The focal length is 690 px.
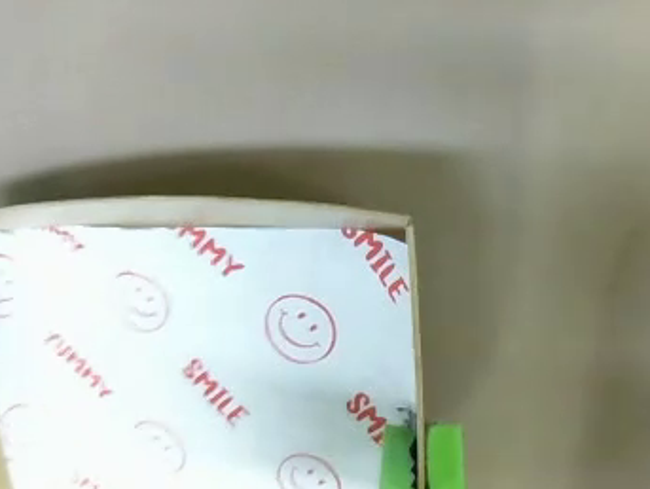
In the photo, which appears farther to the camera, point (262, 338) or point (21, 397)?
point (21, 397)

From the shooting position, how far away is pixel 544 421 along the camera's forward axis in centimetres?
16.2

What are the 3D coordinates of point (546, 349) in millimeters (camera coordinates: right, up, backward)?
(53, -25, -158)

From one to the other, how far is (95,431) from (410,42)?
128 millimetres

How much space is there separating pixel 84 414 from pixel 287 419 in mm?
60

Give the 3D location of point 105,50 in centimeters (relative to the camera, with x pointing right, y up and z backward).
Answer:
(-5.7, 5.0, -16.7)

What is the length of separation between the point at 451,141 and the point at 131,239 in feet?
0.25

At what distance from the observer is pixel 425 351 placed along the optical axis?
16.5cm

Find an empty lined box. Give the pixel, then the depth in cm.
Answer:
(180, 380), 16.3 cm

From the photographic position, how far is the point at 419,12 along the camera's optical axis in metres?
0.15

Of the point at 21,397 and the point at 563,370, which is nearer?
the point at 563,370

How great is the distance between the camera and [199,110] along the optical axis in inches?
6.49

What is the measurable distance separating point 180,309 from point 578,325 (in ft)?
0.31

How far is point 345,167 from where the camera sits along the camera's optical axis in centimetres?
15.9

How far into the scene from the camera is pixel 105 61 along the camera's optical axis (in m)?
0.17

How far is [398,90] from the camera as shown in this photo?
15.2 cm

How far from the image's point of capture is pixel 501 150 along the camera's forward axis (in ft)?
0.49
